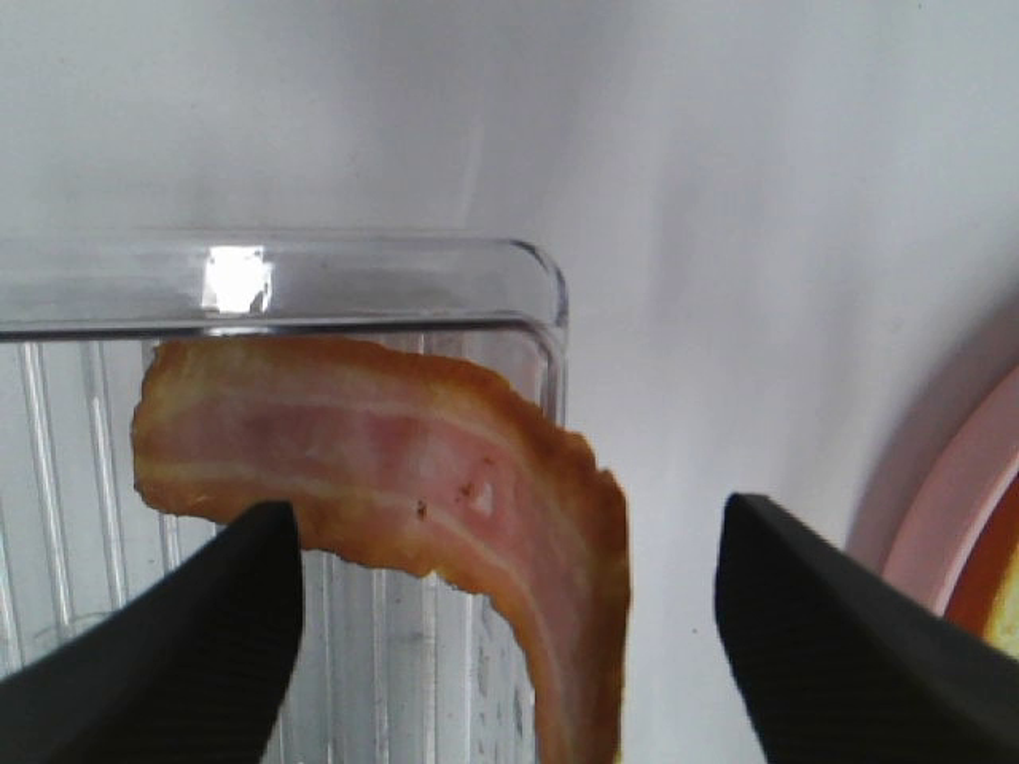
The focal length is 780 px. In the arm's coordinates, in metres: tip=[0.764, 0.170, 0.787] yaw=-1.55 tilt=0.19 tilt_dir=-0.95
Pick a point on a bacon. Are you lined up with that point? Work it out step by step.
Bacon: at (411, 465)
Where the gripper would land: (484, 489)
Error right in the image ≈ -0.012 m
Error up in the image ≈ -0.002 m
Image right, in the arm's axes = (cos(yaw), sin(yaw)) = (cos(-1.55), sin(-1.55)) = (0.021, -1.000)
Image up, in the arm's axes = (-sin(yaw), cos(yaw)) = (1.000, 0.021)
Move = error right × image right + error up × image up = -0.012 × (0.021, -1.000) + (-0.002) × (1.000, 0.021) = (-0.002, 0.012) m
Goal = tip + move = (0.764, 0.170) + (-0.002, 0.012) = (0.762, 0.182) m
Length of the move = √((-0.002)² + 0.012²) = 0.012 m
Lined up (within 0.02 m)? 0.012 < 0.02, so yes
